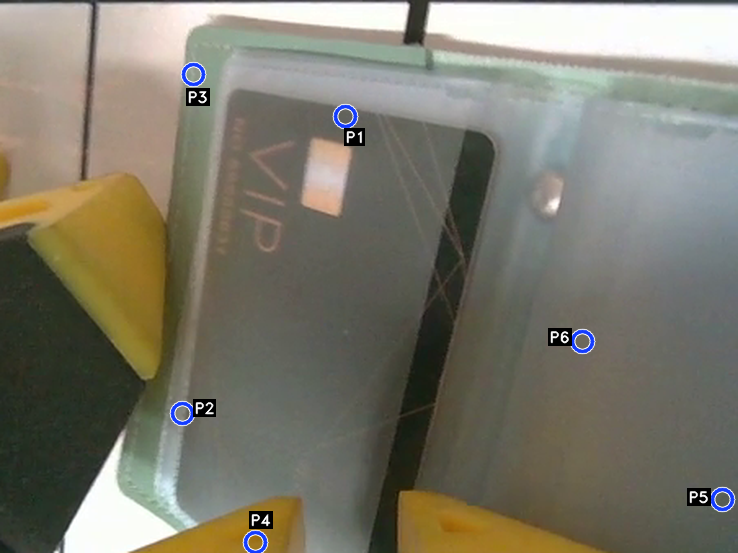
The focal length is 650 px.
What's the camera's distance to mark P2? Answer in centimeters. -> Roughly 13.6 centimetres
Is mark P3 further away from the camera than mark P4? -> Yes
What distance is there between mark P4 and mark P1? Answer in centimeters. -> Roughly 6.5 centimetres
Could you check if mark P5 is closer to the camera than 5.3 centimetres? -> No
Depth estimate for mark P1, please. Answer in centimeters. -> Roughly 10.4 centimetres
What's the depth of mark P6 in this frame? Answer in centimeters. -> Roughly 8.5 centimetres
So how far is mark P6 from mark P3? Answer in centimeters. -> Roughly 9.3 centimetres
